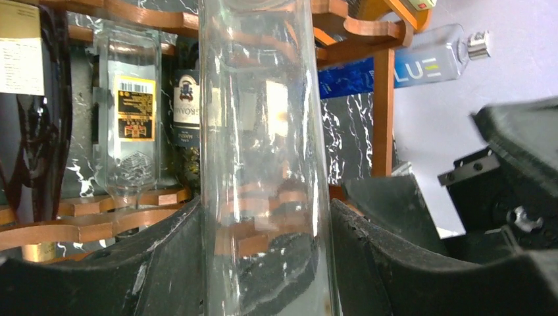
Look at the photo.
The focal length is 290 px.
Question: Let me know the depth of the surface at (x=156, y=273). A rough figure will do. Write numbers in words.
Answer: sixty-eight millimetres

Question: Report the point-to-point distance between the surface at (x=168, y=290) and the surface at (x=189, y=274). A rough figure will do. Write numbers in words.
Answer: eighteen millimetres

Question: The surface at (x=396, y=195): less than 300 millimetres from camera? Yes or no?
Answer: yes

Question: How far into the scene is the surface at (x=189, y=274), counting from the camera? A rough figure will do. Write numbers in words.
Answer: ninety-four millimetres

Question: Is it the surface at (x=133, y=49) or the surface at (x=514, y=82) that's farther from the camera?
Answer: the surface at (x=514, y=82)

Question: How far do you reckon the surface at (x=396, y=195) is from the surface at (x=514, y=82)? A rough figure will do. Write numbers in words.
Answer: six hundred three millimetres

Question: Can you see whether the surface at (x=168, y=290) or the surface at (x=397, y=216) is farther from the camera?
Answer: the surface at (x=397, y=216)

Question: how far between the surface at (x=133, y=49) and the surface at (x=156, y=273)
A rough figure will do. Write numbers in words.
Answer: three hundred twenty-seven millimetres

